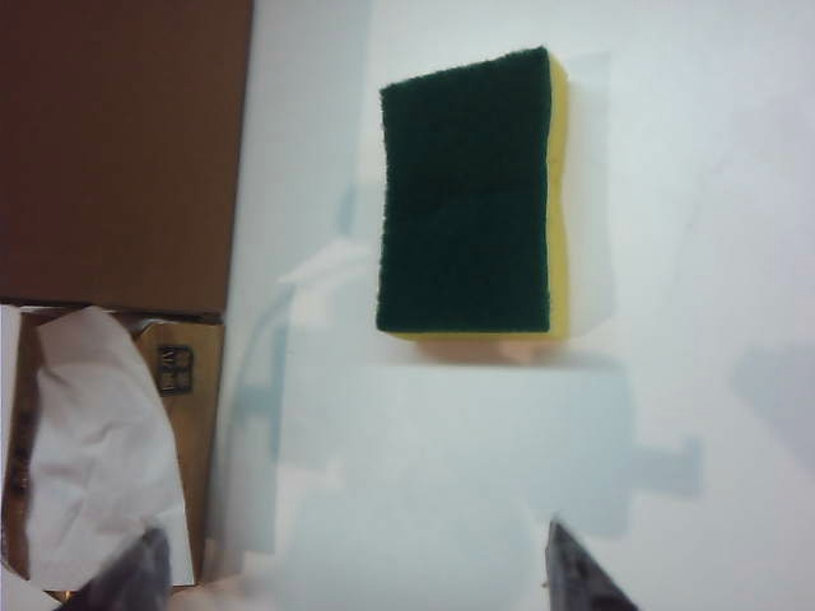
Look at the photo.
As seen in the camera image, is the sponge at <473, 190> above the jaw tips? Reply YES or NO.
YES.

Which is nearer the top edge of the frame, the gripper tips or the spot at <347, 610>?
The gripper tips.

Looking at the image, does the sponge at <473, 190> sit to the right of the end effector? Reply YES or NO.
YES.

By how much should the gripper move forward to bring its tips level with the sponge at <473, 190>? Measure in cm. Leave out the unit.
14.5

